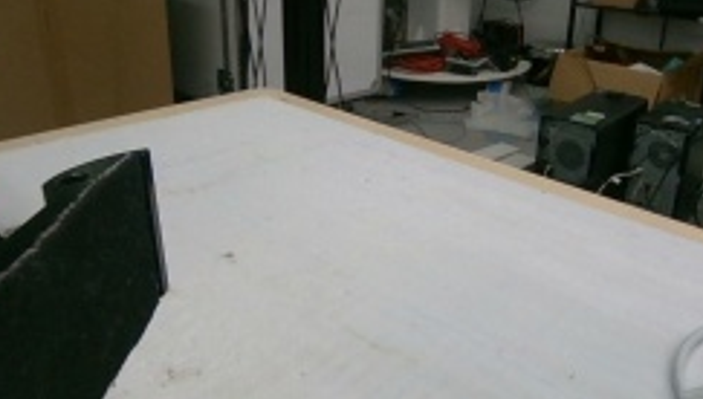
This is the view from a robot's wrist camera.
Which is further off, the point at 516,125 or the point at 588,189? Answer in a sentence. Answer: The point at 516,125 lies farther out.
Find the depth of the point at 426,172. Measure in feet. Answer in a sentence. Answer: The point at 426,172 sits about 1.8 feet away.
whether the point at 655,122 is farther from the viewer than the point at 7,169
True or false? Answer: True.
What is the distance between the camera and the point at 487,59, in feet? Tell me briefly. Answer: About 10.1 feet.
